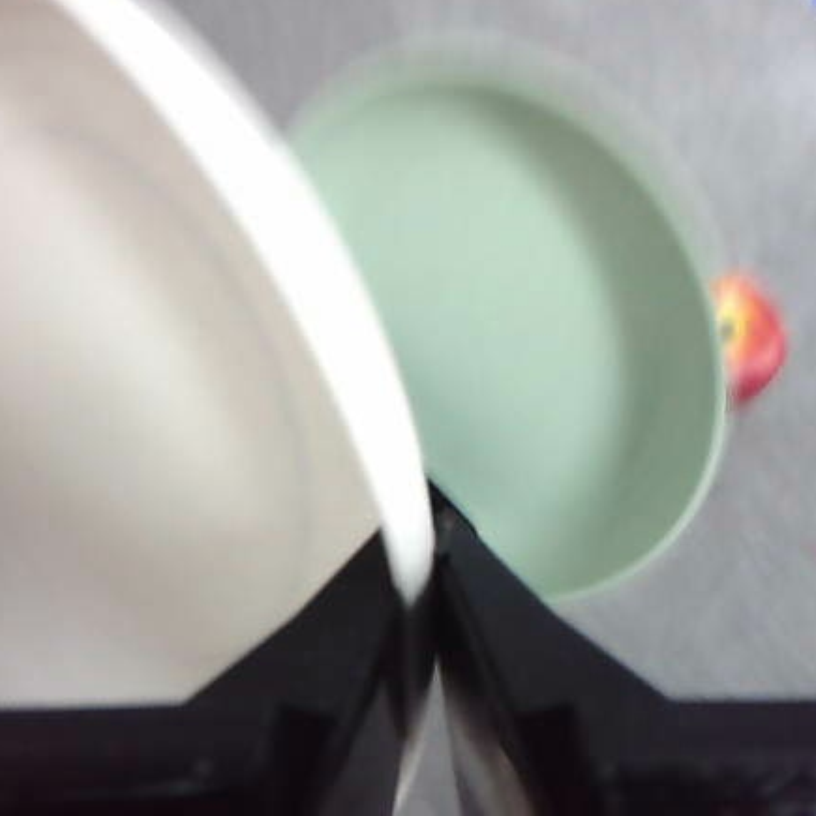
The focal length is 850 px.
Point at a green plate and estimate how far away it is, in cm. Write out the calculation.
Pixel: (503, 214)
Edges: (440, 57), (646, 557)
Span in the image = √((646 − 440)² + (557 − 57)²) = 541 px
Real span ≈ 18.0 cm
Depth = focal length × real span ÷ span in the image = 850 × 18.0 ÷ 541 = 28.3 cm
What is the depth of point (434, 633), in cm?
11.8
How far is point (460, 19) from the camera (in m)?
0.585
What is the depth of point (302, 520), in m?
0.147
